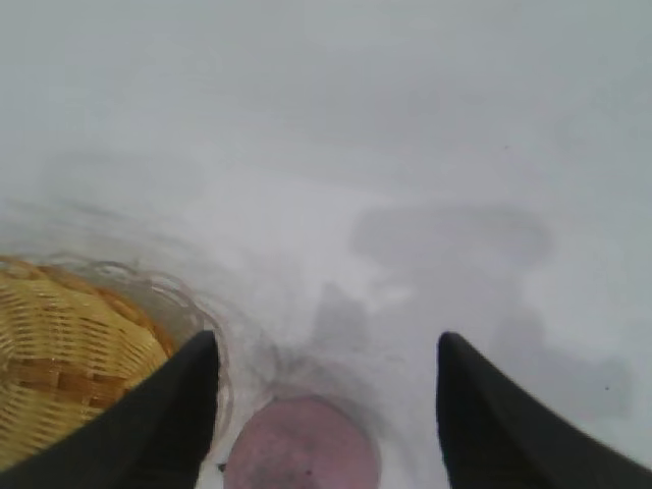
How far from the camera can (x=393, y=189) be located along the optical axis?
0.240 meters

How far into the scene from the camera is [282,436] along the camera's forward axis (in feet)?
0.654

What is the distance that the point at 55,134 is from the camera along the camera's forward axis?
0.285m

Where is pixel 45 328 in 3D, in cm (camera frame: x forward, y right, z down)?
(25.7, -13.8, 4.6)

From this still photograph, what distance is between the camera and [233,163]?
0.260 m

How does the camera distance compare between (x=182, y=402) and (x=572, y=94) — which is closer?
(x=182, y=402)

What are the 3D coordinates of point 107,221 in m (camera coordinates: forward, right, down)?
(0.271, -0.114, -0.006)

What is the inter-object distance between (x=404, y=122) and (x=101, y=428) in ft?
0.641

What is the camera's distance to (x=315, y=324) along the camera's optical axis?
9.44 inches

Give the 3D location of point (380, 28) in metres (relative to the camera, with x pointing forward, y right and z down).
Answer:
(0.253, 0.025, -0.099)

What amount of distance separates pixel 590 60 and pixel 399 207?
0.339 ft

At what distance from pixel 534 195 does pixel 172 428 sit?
0.608 ft

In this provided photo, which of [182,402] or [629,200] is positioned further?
[629,200]

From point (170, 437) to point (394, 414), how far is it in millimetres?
155

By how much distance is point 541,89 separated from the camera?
23.2 centimetres

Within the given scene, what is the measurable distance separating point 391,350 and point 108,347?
132mm

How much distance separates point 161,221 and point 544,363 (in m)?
0.189

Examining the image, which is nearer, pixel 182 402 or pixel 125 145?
pixel 182 402

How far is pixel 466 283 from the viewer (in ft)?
0.747

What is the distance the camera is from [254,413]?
24.2 centimetres

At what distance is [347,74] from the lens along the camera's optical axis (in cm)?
25.3
